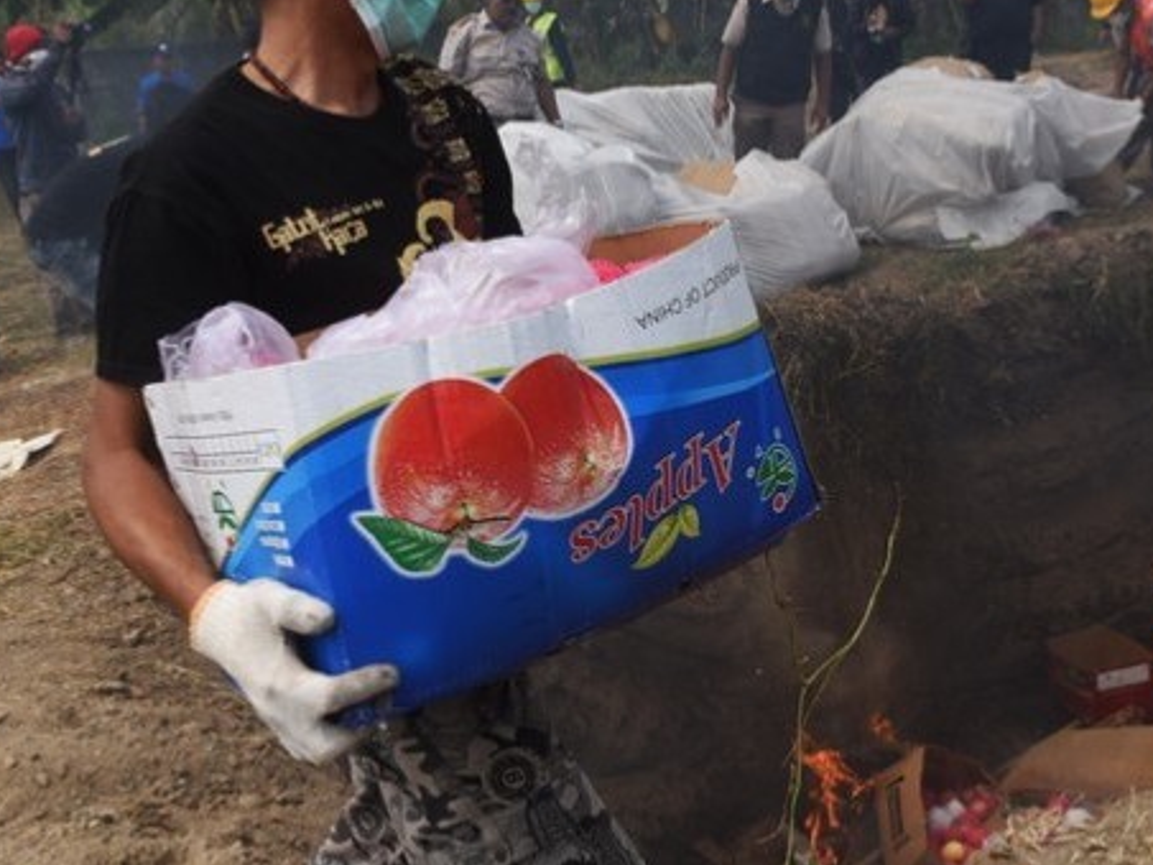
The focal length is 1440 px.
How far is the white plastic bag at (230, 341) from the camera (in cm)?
152.1
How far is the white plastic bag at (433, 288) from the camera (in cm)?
155.6
